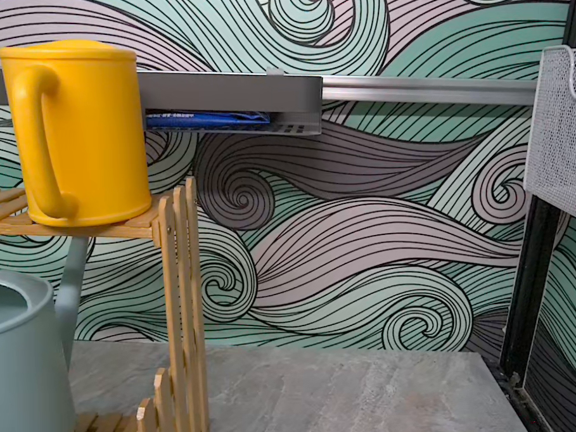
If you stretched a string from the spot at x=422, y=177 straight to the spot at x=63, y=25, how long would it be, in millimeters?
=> 553
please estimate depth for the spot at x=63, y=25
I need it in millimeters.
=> 619
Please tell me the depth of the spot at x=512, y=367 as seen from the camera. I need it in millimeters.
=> 662
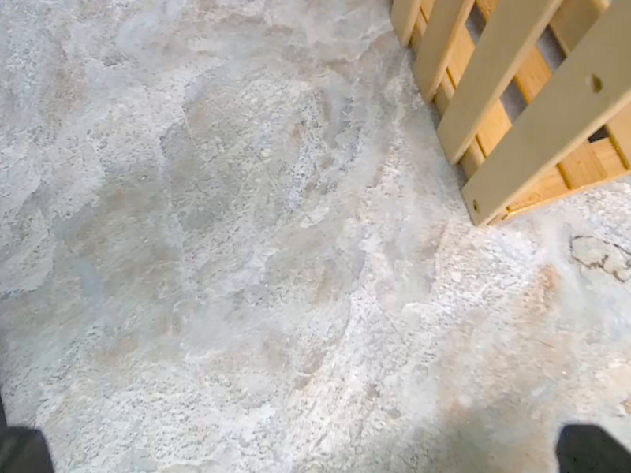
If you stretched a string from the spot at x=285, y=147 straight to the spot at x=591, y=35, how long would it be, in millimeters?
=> 178
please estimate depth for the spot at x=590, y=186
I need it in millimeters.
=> 270
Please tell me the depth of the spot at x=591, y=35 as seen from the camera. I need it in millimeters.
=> 143
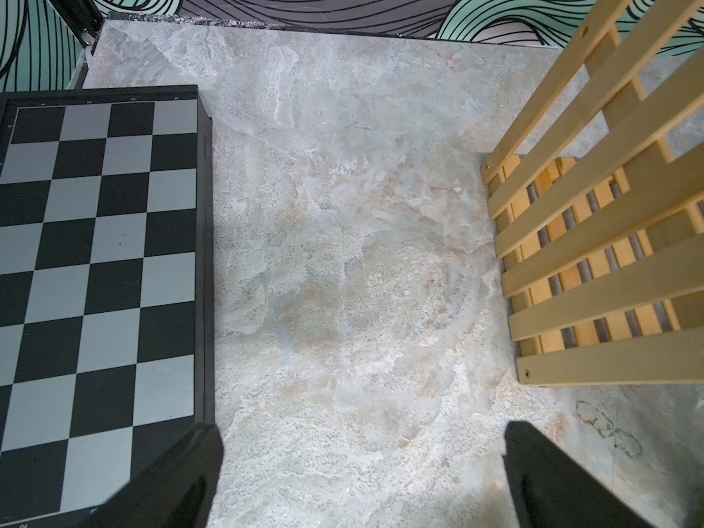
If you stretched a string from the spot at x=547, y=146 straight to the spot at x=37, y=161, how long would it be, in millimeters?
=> 395
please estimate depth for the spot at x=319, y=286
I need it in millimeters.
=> 263
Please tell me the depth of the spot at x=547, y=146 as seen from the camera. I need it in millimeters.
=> 217
